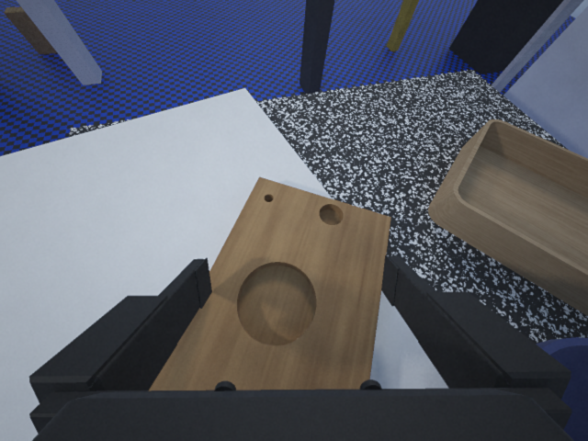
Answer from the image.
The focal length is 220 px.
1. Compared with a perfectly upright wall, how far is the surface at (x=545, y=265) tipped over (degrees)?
0
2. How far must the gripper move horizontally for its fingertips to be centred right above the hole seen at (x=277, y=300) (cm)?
1.7
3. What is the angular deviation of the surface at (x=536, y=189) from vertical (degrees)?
90
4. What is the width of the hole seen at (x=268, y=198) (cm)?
0.8
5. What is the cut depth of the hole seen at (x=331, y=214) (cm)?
0.9
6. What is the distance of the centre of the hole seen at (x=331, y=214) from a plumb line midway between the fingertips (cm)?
5.9
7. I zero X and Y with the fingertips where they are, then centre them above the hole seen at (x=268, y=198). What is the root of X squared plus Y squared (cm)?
6.8
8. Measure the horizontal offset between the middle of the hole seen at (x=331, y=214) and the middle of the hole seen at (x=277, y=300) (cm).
7.6
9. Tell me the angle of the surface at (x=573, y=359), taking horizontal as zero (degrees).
65
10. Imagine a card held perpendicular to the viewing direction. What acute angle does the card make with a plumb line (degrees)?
62
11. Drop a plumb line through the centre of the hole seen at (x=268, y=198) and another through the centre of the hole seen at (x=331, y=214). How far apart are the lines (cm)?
5.2
